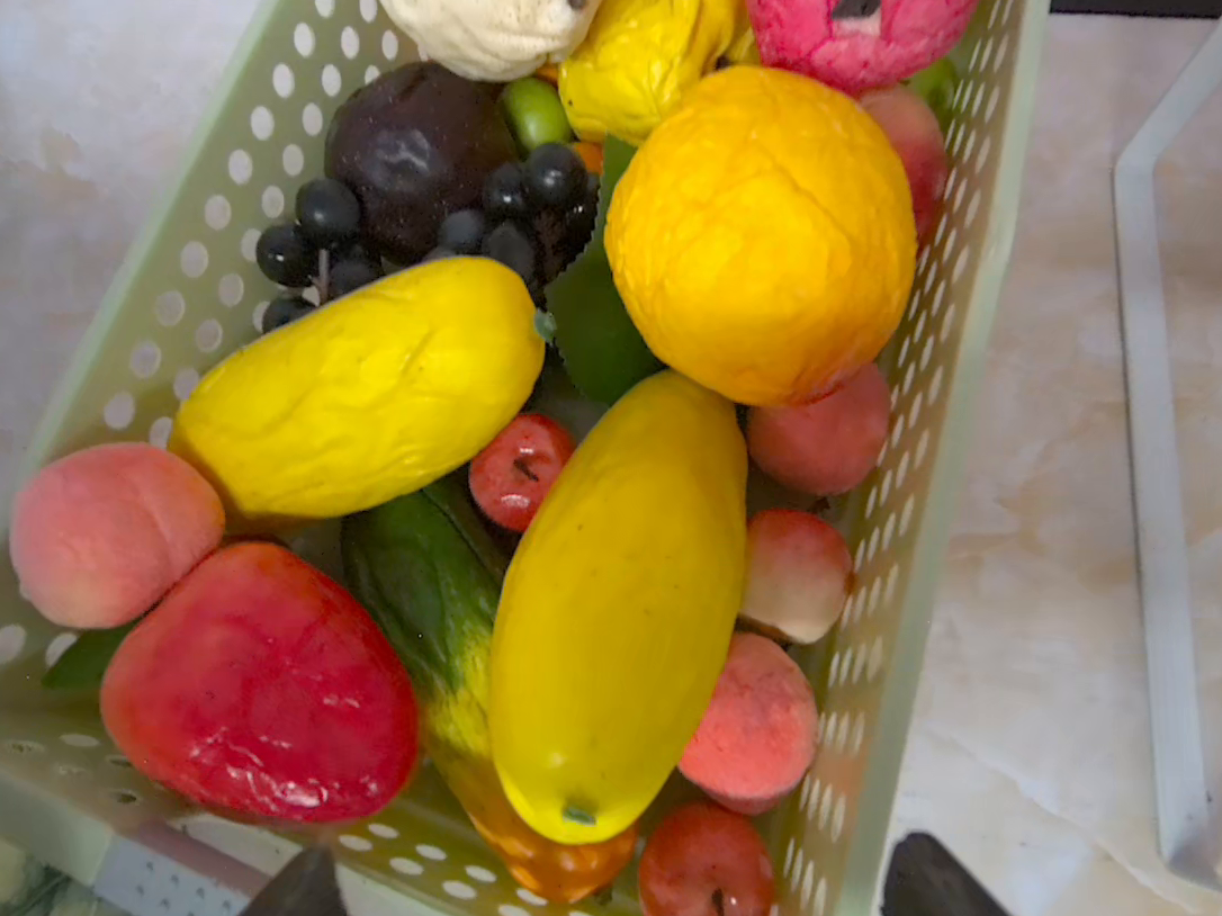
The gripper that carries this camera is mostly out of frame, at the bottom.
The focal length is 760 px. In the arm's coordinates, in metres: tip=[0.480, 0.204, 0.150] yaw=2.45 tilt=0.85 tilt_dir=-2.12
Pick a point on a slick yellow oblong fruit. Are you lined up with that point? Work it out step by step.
Slick yellow oblong fruit: at (617, 602)
Where the gripper would land if it went straight down: (673, 825)
Error right in the image ≈ -0.006 m
Error up in the image ≈ 0.042 m
Image right, in the arm's axes = (cos(yaw), sin(yaw)) = (cos(2.45), sin(2.45)) = (-0.770, 0.638)
Image up, in the arm's axes = (-sin(yaw), cos(yaw)) = (-0.638, -0.770)
Move = error right × image right + error up × image up = -0.006 × (-0.770, 0.638) + 0.042 × (-0.638, -0.770) = (-0.022, -0.036) m
Target = tip + move = (0.480, 0.204) + (-0.022, -0.036) = (0.458, 0.168) m
Length of the move = √((-0.022)² + (-0.036)²) = 0.042 m
Lined up (within 0.02 m)? 0.042 ≥ 0.02, so no
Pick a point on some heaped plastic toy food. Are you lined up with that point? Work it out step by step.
Heaped plastic toy food: at (757, 227)
Where the gripper would land if it went straight down: (673, 825)
Error right in the image ≈ 0.028 m
Error up in the image ≈ 0.112 m
Image right, in the arm's axes = (cos(yaw), sin(yaw)) = (cos(2.45), sin(2.45)) = (-0.770, 0.638)
Image up, in the arm's axes = (-sin(yaw), cos(yaw)) = (-0.638, -0.770)
Move = error right × image right + error up × image up = 0.028 × (-0.770, 0.638) + 0.112 × (-0.638, -0.770) = (-0.093, -0.068) m
Target = tip + move = (0.480, 0.204) + (-0.093, -0.068) = (0.387, 0.136) m
Length of the move = √((-0.093)² + (-0.068)²) = 0.115 m
Lined up (within 0.02 m)? 0.115 ≥ 0.02, so no
